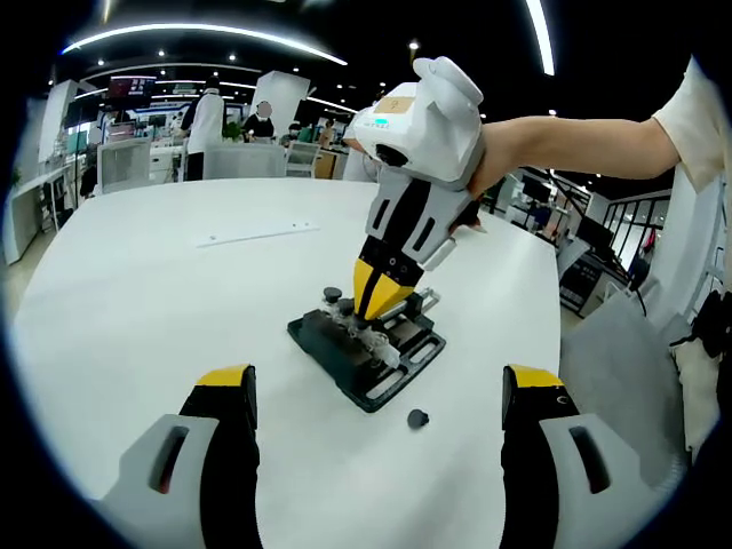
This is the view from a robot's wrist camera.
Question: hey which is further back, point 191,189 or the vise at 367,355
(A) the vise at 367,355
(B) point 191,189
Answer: B

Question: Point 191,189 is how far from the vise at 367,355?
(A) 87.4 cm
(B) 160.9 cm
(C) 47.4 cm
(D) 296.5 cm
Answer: A

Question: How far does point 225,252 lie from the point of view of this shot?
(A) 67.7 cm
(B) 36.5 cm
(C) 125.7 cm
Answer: B

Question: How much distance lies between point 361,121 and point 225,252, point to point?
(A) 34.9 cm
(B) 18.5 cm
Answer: A

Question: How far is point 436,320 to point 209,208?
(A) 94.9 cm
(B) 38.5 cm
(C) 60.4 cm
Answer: C

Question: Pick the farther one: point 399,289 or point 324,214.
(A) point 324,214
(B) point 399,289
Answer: A

